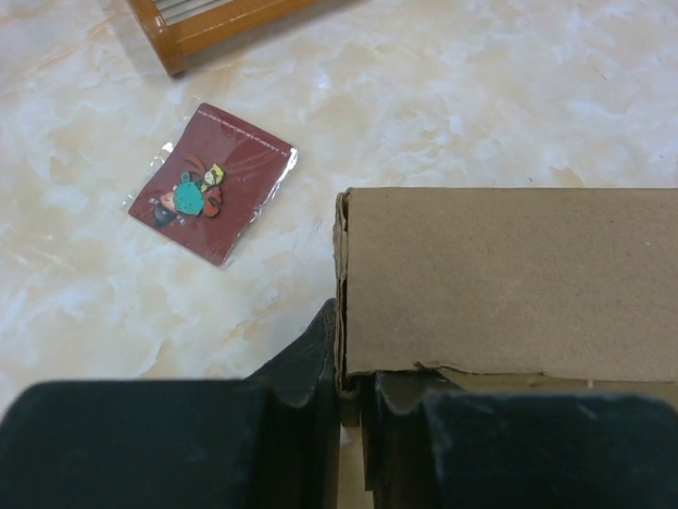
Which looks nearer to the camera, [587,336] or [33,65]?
[587,336]

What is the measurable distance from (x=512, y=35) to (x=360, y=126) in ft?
0.38

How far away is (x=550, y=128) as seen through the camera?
0.736 feet

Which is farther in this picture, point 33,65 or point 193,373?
point 33,65

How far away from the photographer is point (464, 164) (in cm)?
21.8

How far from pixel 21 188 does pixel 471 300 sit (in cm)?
24.3

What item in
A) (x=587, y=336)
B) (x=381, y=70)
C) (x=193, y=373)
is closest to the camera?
(x=587, y=336)

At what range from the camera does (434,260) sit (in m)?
0.10

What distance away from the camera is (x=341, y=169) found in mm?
220

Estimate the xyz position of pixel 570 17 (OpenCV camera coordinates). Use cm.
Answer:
(14.5, -14.8, 25.9)

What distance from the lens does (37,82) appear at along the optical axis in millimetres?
258

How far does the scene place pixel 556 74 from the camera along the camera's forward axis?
0.24 m

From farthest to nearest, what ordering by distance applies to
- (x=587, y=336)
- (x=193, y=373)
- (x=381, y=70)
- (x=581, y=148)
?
(x=381, y=70) > (x=581, y=148) > (x=193, y=373) > (x=587, y=336)

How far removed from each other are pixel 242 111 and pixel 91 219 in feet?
0.32

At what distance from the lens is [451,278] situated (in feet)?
0.30

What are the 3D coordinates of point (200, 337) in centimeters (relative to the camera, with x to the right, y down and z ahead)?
(-6.1, 3.7, 18.8)

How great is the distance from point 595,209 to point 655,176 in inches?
5.91

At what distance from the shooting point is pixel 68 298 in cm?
19.8

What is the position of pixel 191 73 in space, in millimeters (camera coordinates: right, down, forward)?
(-88, -108, 254)

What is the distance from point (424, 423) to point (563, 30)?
29.6 cm

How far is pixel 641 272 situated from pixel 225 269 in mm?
162

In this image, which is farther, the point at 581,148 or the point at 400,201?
the point at 581,148

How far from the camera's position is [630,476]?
0.096ft
